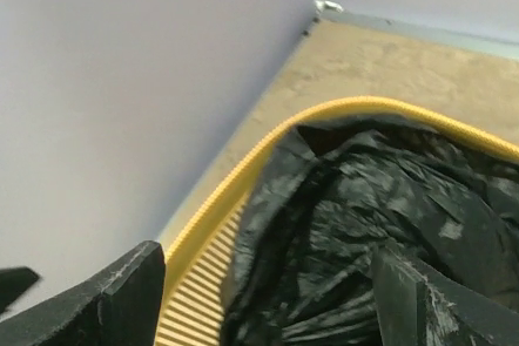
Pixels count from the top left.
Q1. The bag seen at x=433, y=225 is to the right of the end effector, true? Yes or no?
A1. yes

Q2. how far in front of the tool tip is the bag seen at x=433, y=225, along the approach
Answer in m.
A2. 0.049

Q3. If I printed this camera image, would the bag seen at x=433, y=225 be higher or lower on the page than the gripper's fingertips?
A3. higher

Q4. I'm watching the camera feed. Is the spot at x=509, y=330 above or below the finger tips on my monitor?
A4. below

